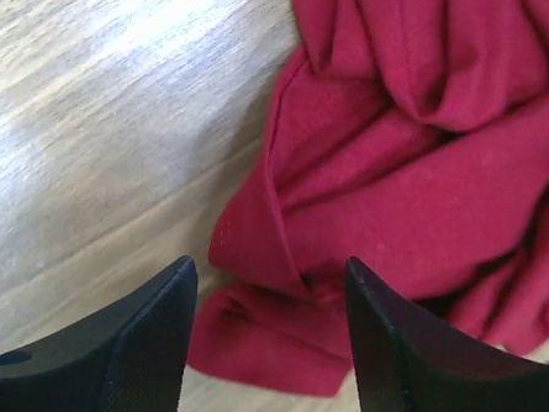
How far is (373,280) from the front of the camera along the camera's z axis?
119mm

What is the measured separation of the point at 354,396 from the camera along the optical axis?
0.207m

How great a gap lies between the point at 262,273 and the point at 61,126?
0.252 feet

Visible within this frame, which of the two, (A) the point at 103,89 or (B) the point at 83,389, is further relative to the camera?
(A) the point at 103,89

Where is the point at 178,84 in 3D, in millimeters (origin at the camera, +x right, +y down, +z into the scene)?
(-32, -40, 161)

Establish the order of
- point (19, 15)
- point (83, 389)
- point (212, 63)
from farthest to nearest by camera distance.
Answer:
point (212, 63), point (19, 15), point (83, 389)

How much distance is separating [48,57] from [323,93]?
0.090 meters

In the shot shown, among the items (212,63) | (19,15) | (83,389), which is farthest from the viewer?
(212,63)

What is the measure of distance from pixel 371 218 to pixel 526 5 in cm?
10.5

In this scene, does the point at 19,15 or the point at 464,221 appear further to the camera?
the point at 464,221

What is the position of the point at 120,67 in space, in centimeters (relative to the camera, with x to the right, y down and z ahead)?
(-4.9, -4.4, 15.4)

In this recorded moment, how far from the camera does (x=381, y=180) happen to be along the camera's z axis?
163 mm

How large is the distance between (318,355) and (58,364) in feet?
0.388

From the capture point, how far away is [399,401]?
0.072m

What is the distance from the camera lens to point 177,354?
0.118 metres

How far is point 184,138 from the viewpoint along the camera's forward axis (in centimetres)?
16.4

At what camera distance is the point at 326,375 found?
0.178 metres

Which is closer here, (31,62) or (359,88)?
(31,62)

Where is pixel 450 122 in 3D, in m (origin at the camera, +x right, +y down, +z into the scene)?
(0.061, -0.029, 0.166)

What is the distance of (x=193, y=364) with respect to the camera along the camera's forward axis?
0.170m

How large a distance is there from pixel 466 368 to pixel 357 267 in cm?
6.7

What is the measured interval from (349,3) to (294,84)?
34 millimetres

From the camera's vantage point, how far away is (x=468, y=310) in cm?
17.9
